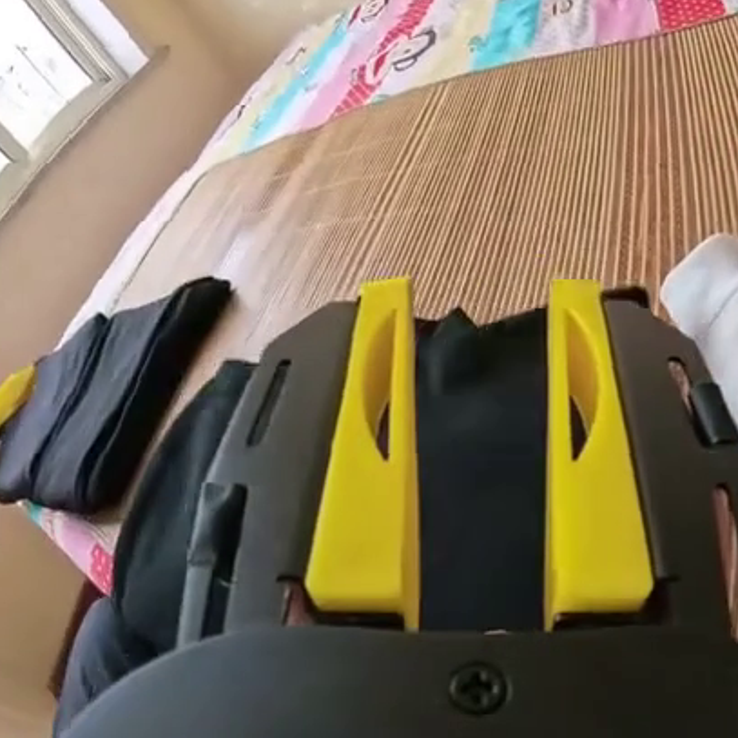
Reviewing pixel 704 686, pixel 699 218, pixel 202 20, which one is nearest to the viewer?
pixel 704 686

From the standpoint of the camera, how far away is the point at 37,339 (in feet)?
5.647

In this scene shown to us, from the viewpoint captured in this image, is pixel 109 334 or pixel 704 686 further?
pixel 109 334

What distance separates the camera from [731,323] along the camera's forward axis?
29.7 centimetres

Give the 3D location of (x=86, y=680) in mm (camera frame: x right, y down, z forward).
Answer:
(-403, 430, 590)

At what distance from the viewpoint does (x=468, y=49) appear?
0.958 meters

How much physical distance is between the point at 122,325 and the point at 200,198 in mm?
508

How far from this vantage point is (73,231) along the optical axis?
5.908ft

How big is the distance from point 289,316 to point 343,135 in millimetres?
499

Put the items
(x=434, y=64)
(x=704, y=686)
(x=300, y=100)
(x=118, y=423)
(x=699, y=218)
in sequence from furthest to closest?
(x=300, y=100), (x=434, y=64), (x=118, y=423), (x=699, y=218), (x=704, y=686)

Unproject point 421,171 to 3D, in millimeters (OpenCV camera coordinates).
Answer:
(79, -319, 780)

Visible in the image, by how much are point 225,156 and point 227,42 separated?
119.9 cm

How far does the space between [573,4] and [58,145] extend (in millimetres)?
1910

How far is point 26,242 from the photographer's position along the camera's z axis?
5.535ft

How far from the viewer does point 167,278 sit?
3.743 ft

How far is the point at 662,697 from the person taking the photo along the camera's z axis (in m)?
0.043

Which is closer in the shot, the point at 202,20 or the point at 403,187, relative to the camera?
the point at 403,187

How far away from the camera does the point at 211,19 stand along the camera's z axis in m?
2.023

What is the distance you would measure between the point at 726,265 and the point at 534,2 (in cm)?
100.6

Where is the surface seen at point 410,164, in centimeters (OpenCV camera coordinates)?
(6.3, -34.3, 80.8)

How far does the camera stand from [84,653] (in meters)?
0.622

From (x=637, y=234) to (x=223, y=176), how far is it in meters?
1.157

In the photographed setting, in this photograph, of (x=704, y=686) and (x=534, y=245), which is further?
(x=534, y=245)
